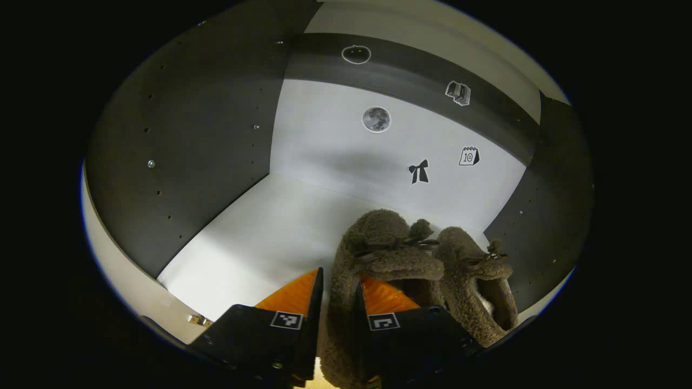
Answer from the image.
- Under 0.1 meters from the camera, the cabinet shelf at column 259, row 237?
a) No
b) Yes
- a
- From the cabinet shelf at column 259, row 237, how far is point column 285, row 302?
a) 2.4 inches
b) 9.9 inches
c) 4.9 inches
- c
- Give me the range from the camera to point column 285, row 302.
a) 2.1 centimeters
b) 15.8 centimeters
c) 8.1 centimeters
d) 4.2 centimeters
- c
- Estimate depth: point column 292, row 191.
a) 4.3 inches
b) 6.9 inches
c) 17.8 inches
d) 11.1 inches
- d
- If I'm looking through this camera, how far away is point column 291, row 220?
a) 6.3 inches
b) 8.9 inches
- b
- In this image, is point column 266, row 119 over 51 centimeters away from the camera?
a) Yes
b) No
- b
